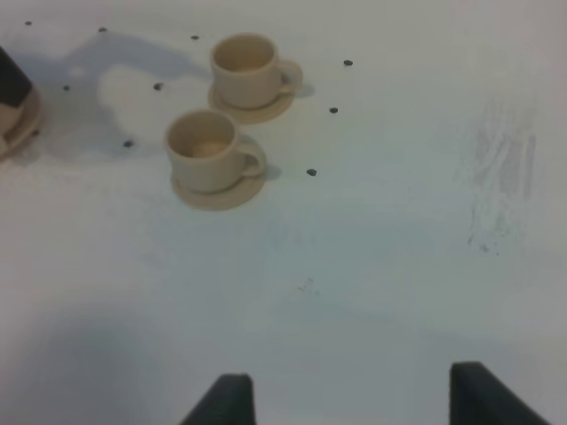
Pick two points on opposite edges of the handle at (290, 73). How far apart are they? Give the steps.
Physical span ≈ 2.8 cm
Edges: (290, 61), (290, 92)
Span in the image = 92 - 61 = 31 px
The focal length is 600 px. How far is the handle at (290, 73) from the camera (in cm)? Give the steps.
Depth = focal length × physical span / span in the image = 600 × 2.8 / 31 = 54.2 cm
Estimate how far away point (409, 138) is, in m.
0.498
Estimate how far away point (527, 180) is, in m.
0.465
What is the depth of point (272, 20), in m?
0.606
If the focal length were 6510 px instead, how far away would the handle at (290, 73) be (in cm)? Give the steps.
Depth = focal length × physical span / span in the image = 6510 × 2.8 / 31 = 588.0 cm
